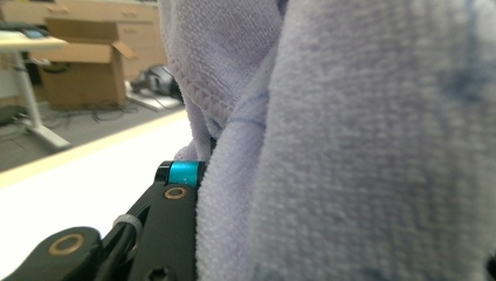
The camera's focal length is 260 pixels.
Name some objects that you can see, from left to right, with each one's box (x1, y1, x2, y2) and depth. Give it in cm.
1. white desk: [0, 37, 70, 150], 109.6 cm
2. white desk: [0, 111, 191, 280], 33.2 cm
3. beige drawer cabinet: [2, 0, 166, 80], 250.5 cm
4. brown cardboard box: [30, 19, 135, 109], 194.4 cm

